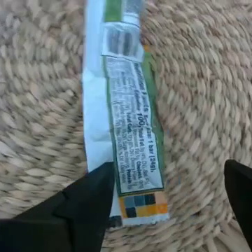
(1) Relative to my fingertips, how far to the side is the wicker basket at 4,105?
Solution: 9.3 cm left.
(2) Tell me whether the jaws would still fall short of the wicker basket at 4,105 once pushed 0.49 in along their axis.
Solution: Yes.
